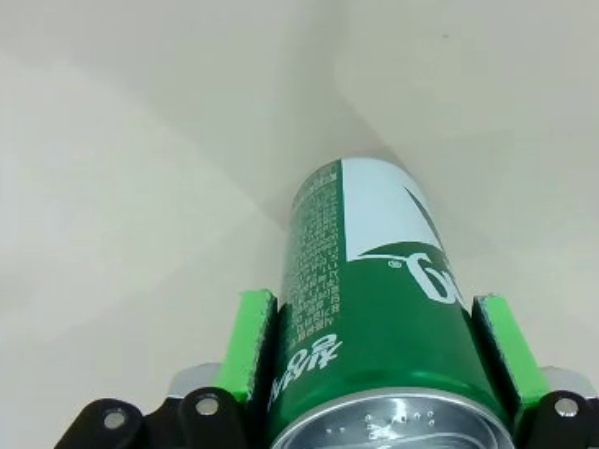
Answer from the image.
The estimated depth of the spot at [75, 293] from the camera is 25.0 cm.
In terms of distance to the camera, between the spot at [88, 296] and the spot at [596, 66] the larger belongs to the spot at [88, 296].
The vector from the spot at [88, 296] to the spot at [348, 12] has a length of 16.2 cm.
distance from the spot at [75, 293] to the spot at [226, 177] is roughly 9.1 cm
